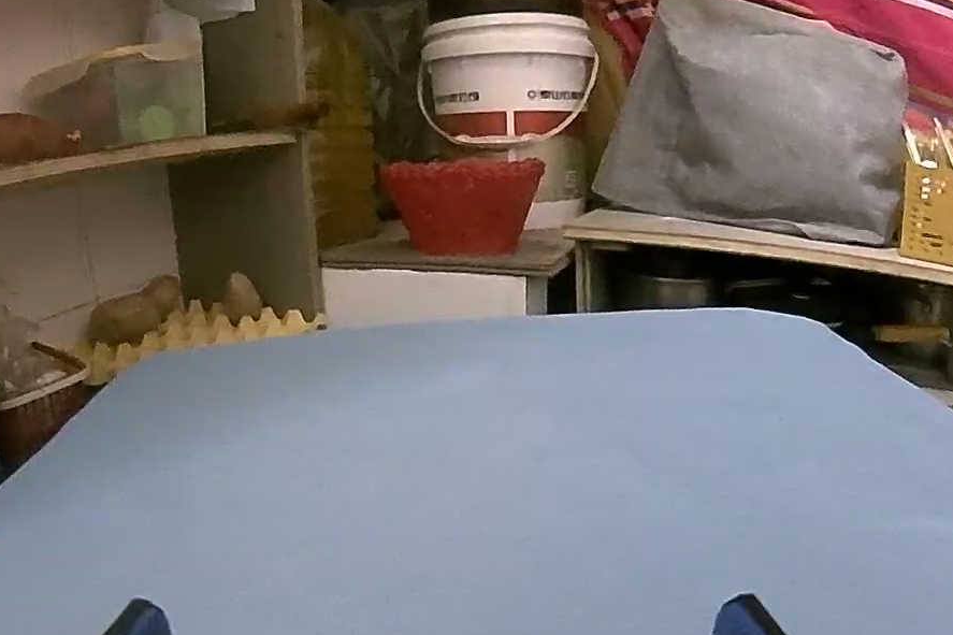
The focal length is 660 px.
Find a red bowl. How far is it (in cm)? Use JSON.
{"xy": [475, 203], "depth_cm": 84.1}
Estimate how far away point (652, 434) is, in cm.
42.4
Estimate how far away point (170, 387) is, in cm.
55.9
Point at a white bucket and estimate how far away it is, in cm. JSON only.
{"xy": [510, 76], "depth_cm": 96.5}
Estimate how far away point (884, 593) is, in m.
0.253
